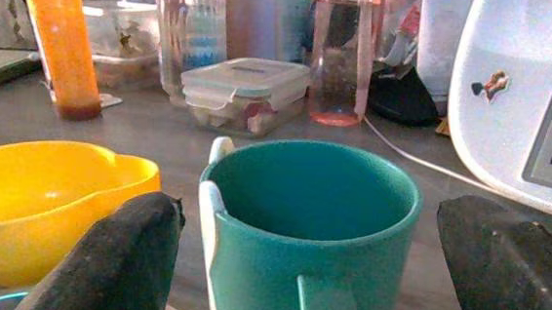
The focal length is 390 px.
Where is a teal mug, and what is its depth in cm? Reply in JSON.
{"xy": [265, 202], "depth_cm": 18.4}
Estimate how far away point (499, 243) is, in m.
0.071
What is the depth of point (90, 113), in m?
0.463
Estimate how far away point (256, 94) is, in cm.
40.0
